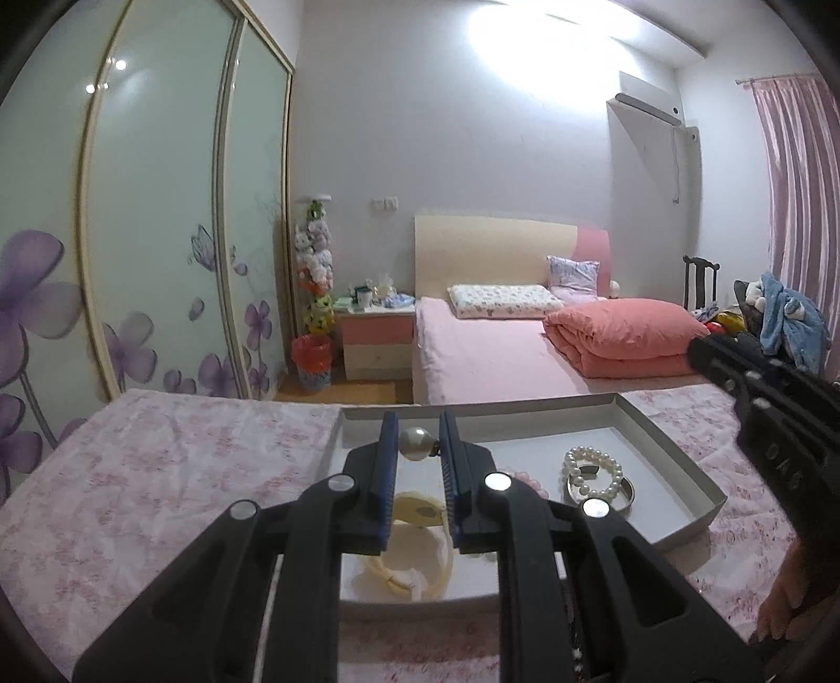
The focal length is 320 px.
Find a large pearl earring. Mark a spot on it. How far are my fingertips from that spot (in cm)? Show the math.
Where the fingertips would meet: at (418, 426), depth ≈ 13.1 cm
Large pearl earring: at (417, 443), depth ≈ 12.0 cm
Forward = object depth - fingertip depth = 12.0 - 13.1 = -1.1 cm
Right of the fingertips ≈ -0.1 cm
Down from the fingertips ≈ 0.4 cm
Distance = √(forward² + right² + down²) = √((-1.1)² + (-0.1)² + 0.4²) = 1.2 cm
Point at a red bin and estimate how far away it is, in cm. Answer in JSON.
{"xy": [312, 360], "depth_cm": 186.4}
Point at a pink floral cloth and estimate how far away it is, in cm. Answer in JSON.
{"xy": [157, 473], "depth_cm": 23.1}
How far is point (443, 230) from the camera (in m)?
2.035
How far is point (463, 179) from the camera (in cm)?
198.6
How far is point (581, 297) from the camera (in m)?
1.938
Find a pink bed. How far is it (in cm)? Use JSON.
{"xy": [499, 357], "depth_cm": 130.7}
